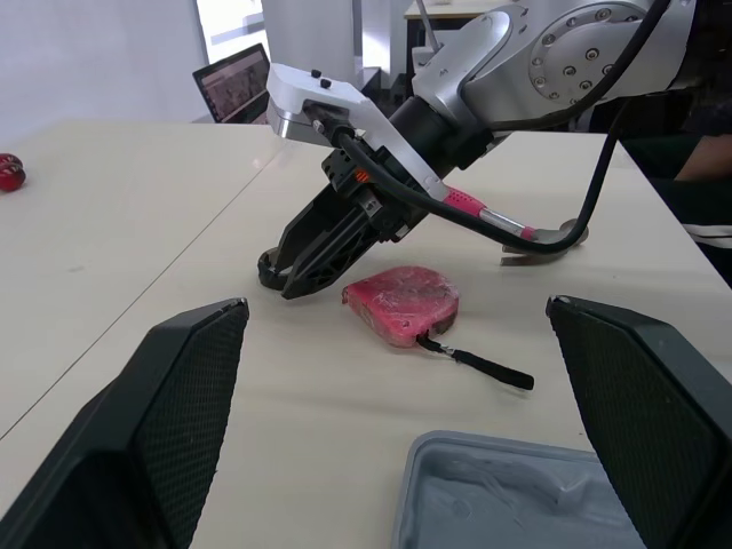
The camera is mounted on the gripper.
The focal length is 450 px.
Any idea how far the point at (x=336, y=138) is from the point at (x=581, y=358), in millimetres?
162
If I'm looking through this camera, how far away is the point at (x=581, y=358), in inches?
3.5
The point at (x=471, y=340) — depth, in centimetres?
28.6
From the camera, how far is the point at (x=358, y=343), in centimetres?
29.5
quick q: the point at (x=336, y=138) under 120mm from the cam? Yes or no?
No.
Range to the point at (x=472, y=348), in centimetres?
28.0
